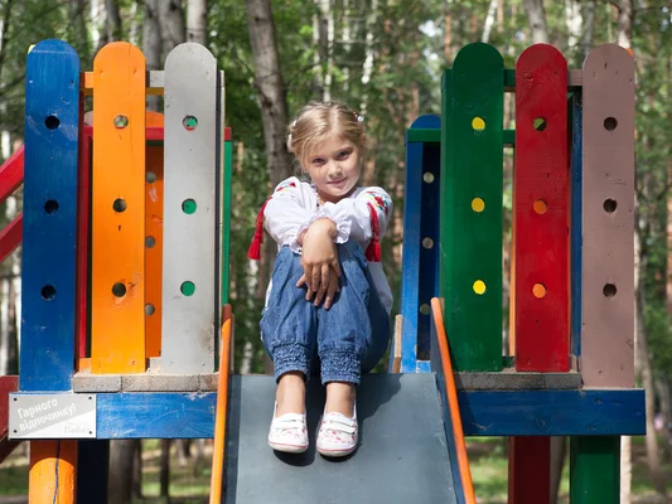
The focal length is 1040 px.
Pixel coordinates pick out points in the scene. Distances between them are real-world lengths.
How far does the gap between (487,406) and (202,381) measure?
3.35 feet

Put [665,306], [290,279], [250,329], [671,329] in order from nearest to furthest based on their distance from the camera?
[290,279] < [250,329] < [671,329] < [665,306]

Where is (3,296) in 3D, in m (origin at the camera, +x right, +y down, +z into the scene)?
(-8.66, 1.16, 27.06)

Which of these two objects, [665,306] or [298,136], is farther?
[665,306]

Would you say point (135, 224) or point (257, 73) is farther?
point (257, 73)

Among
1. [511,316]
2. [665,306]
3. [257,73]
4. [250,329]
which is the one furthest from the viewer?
[665,306]

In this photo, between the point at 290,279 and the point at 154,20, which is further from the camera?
the point at 154,20

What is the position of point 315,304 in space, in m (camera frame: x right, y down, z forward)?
(-0.07, 0.18, 3.56)

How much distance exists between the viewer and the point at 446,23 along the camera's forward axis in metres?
28.3

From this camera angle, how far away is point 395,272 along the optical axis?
21.2 metres

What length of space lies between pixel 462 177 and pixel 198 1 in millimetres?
5503

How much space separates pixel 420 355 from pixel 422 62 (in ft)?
61.2

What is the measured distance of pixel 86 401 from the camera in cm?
362

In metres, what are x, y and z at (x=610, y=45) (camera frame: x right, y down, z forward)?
(1.00, -0.75, 3.75)

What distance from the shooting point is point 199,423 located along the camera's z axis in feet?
12.0

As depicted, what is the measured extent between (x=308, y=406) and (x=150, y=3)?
6.81 metres

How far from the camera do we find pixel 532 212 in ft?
12.3

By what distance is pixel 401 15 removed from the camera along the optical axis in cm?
1866

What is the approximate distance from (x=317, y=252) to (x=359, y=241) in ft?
0.98

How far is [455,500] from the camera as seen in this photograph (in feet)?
10.7

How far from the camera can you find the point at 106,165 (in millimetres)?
3701

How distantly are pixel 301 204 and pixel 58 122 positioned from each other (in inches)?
36.1

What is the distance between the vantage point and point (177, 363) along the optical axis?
12.0 feet
